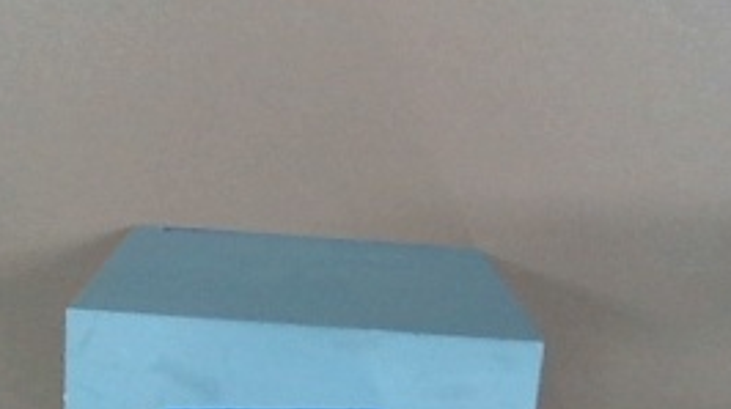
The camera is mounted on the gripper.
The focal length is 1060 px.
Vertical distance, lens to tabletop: 27cm
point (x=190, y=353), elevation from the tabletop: 8cm
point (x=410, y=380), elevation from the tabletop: 8cm
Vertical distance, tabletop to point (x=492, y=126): 0cm
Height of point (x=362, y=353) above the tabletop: 8cm
